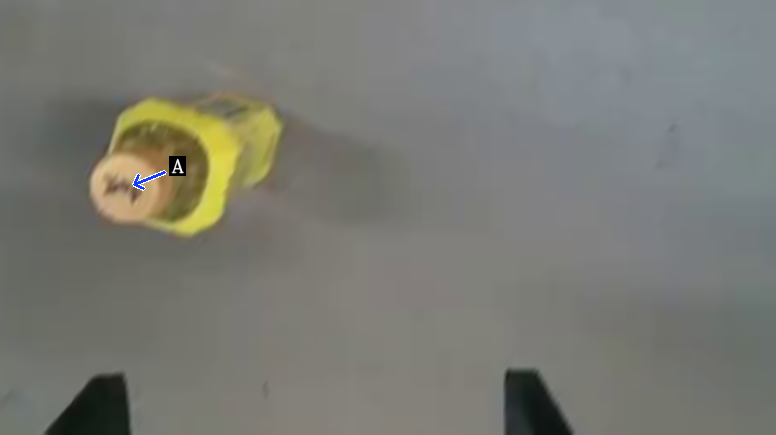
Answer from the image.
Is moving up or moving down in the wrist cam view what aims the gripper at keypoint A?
Up.
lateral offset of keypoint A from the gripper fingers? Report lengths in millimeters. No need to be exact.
Left 83mm.
